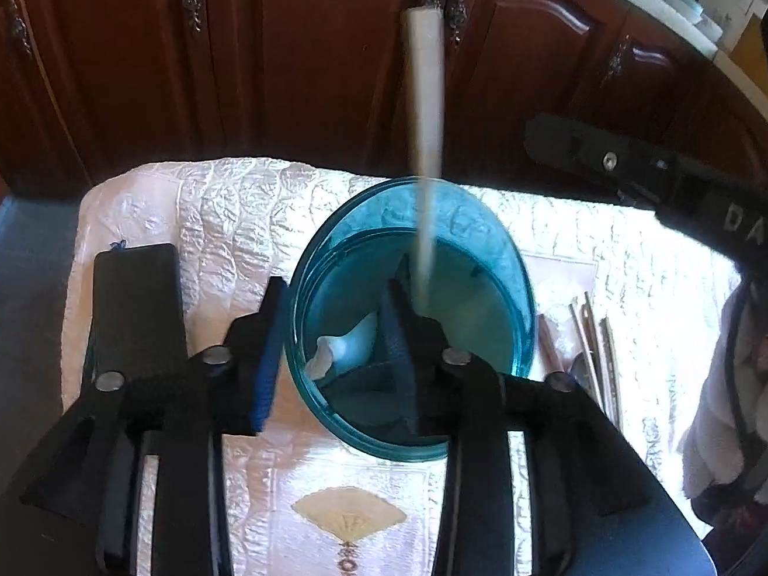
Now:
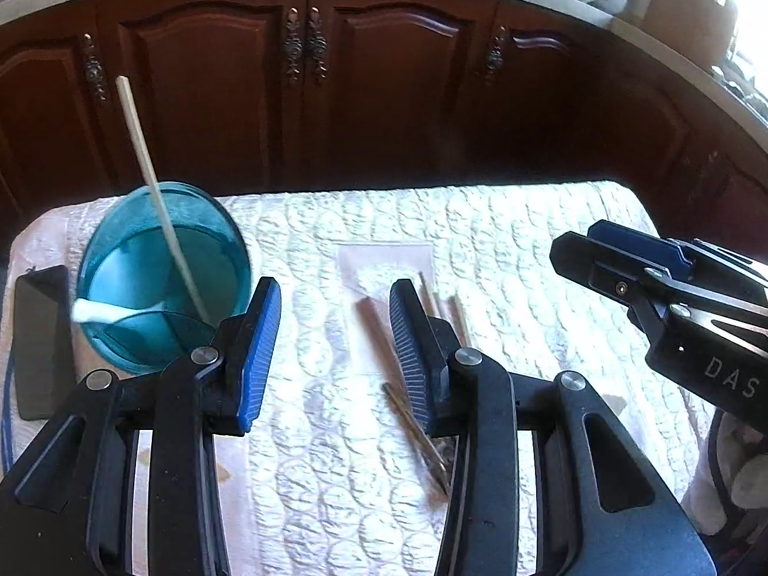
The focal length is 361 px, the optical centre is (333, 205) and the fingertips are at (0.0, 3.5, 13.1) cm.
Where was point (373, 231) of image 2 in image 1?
[555, 244]
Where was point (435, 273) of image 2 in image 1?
[594, 294]
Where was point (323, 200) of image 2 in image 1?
[515, 204]
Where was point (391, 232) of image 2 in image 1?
[568, 247]
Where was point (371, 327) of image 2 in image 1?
[544, 345]
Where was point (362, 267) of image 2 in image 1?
[541, 281]
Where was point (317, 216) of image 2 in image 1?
[510, 221]
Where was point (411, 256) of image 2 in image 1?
[580, 275]
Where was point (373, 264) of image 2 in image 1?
[550, 279]
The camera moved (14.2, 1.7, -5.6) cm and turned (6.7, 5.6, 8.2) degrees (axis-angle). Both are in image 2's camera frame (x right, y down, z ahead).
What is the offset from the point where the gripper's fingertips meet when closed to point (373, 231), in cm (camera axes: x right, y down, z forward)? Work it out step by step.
In image 1: (555, 244)
Lens distortion: too large to triangulate
Depth: about 35.7 cm
Right of the camera = (x - centre x) * depth / focal length = (373 - 333) * 35.7 / 361 = 4.0 cm
Down from the camera = (y - centre y) * depth / focal length = (231 - 205) * 35.7 / 361 = 2.6 cm
Offset = (right, down, depth) - fingertips = (4.0, 2.6, 35.7) - (0.0, 3.5, 13.1) = (4.0, -0.9, 22.6) cm
Is that point where the fingertips would close? no
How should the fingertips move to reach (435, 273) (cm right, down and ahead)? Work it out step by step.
In image 1: (594, 294)
Lens distortion: too large to triangulate
Depth: about 35.5 cm
Right of the camera: about 10.4 cm
Down from the camera: about 7.0 cm
Offset = (right, down, depth) - fingertips = (10.4, 7.0, 35.5) - (0.0, 3.5, 13.1) = (10.4, 3.5, 22.4) cm
Is that point where the fingertips would close? no
